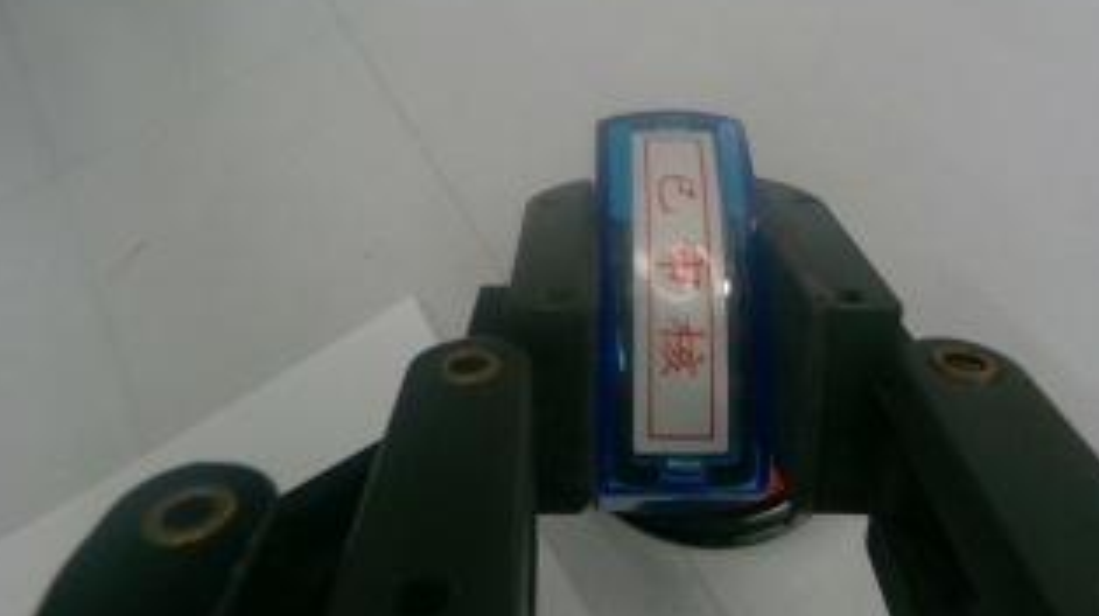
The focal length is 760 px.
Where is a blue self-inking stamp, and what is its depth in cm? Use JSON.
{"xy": [680, 313], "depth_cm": 8.9}
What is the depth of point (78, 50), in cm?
23.9
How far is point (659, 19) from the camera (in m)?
0.23
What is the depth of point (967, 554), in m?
0.06
